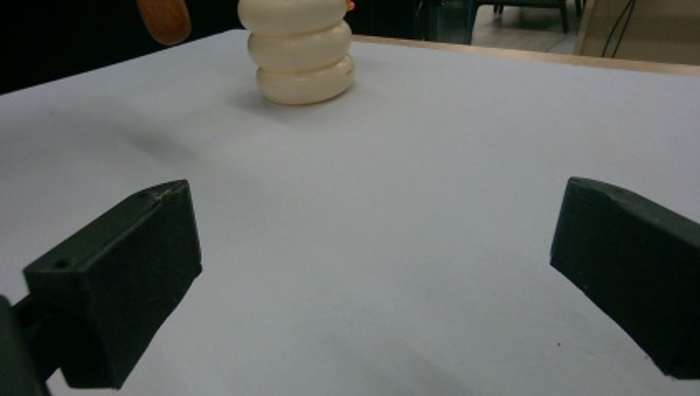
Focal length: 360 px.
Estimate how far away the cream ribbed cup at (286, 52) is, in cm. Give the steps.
Real size ≈ 9.4 cm
Endpoints: (250, 52), (349, 52)
Size in the image = 349 - 250 = 99 px
Distance = focal length * real size / size in the image = 360 * 9.4 / 99 = 34.2 cm
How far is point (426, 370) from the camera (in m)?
0.134
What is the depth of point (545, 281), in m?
0.159
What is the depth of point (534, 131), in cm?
26.6
